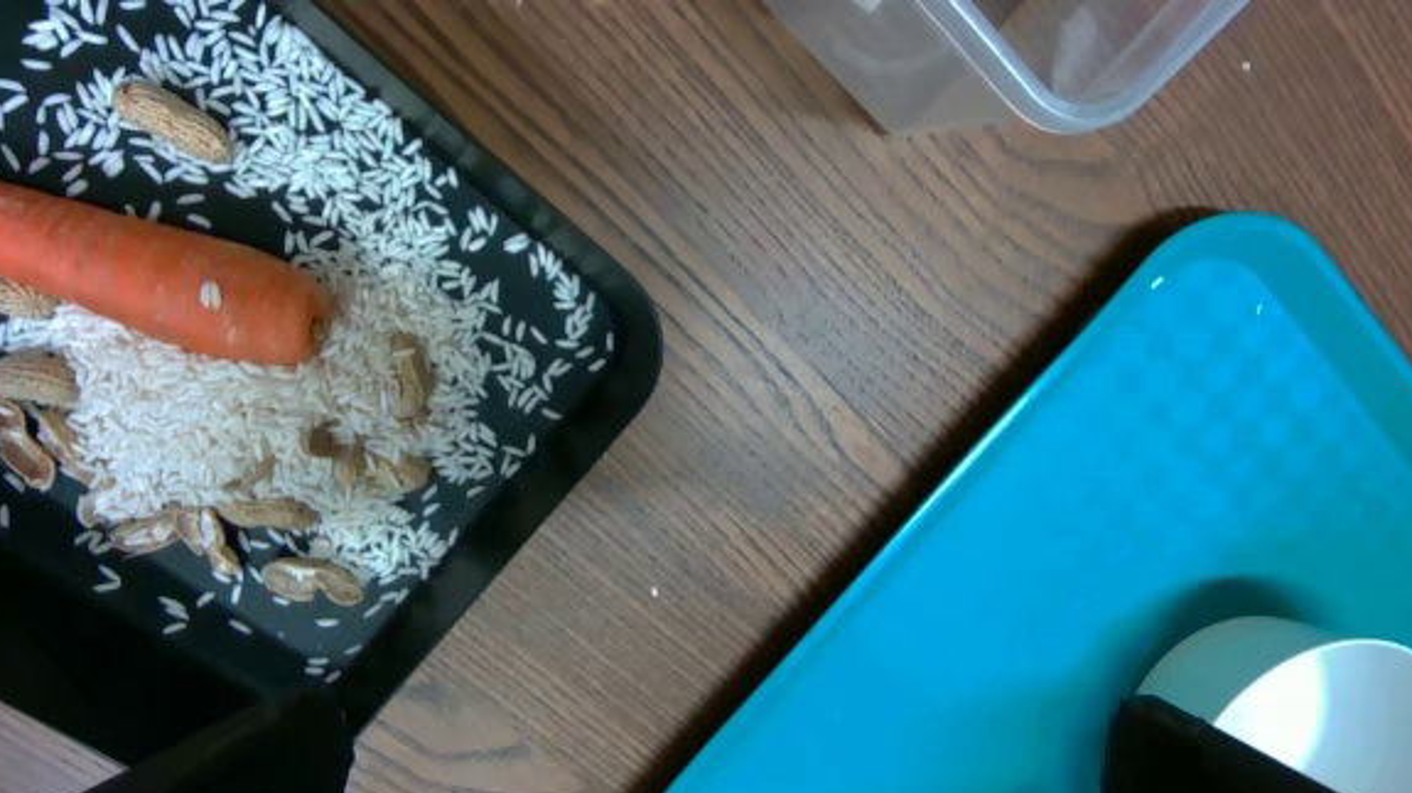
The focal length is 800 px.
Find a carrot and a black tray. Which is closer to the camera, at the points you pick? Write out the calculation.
Carrot: pixel (146, 271), depth ≈ 19.6 cm
Black tray: pixel (65, 649), depth ≈ 22.3 cm
Comparison: 19.6 < 22.3
Closer: carrot
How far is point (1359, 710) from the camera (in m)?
0.310
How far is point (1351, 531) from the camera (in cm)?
31.7
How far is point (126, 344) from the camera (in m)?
0.212
